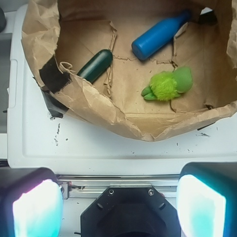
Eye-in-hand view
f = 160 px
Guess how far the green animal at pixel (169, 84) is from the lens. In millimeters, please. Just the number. 235
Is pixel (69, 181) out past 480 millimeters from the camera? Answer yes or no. no
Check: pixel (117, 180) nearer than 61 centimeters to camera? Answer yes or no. yes
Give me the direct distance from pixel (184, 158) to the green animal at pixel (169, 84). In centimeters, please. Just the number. 12
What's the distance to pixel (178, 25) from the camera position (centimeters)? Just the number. 25
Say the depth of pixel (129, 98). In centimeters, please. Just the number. 27
